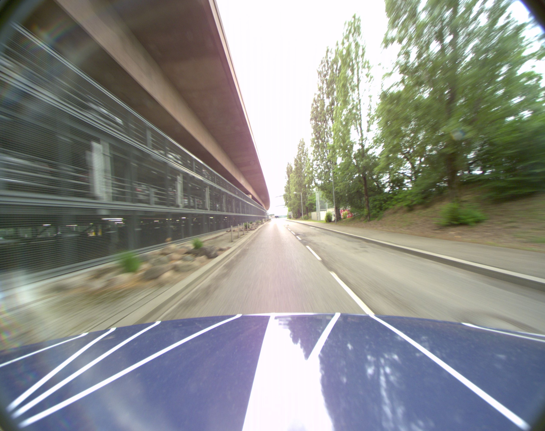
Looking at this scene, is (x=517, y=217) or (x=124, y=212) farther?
(x=517, y=217)

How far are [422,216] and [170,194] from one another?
17.4 m

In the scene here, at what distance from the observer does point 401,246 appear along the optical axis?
8563 millimetres

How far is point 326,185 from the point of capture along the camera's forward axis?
1264 inches

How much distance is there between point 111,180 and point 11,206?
301cm

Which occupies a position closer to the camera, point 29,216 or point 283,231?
point 29,216

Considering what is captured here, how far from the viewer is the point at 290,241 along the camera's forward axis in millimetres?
12370

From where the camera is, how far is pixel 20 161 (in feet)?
14.6

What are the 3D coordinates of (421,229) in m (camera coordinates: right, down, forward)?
(9.80, 0.77, 12.70)

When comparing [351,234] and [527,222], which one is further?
[351,234]

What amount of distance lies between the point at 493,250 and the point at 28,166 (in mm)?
14136

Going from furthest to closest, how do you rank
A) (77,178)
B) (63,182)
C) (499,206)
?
(499,206)
(77,178)
(63,182)

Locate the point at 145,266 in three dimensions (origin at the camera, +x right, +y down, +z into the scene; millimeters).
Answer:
(-3874, 1483, 5795)

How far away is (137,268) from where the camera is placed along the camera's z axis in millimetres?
4980

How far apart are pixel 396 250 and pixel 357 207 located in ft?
67.3

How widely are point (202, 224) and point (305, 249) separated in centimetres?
848

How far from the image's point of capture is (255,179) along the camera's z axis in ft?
147

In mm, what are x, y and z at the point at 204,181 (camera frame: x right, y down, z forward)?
(-5484, -2870, 15134)

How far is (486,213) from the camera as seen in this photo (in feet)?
34.4

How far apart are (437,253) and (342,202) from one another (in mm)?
20419

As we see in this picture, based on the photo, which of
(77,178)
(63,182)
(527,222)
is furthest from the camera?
(527,222)

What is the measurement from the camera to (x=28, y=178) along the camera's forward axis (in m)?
4.39

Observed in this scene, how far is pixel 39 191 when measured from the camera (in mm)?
4539
